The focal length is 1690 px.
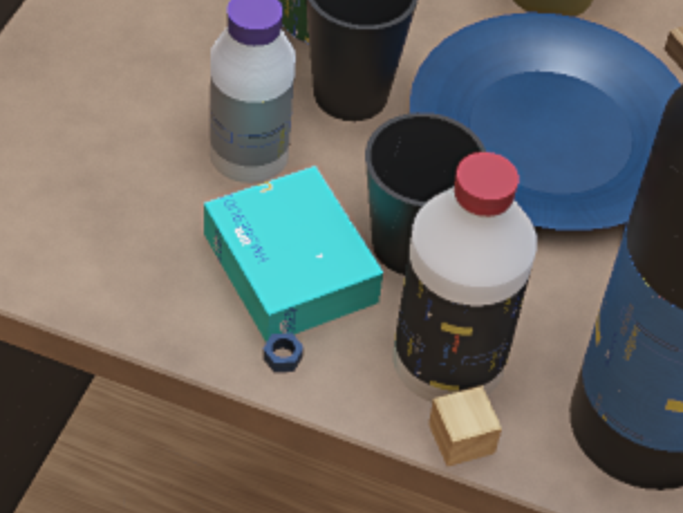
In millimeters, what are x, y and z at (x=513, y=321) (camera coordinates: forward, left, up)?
(880, -90, -34)

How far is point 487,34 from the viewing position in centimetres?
107.7

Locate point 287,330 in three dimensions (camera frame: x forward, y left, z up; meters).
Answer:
(0.934, 0.029, -0.041)

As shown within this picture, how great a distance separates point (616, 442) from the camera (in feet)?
2.870

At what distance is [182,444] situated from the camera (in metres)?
1.962

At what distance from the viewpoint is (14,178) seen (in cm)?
99.6

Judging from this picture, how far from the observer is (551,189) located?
1015 mm

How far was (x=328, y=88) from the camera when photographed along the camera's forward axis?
102.3 centimetres

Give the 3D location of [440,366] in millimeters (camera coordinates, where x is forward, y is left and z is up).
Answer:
(892, -52, -58)

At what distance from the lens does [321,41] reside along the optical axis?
991 millimetres

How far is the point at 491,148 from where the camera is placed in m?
1.032

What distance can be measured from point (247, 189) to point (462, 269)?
0.591 ft

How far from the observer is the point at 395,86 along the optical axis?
106.4 centimetres
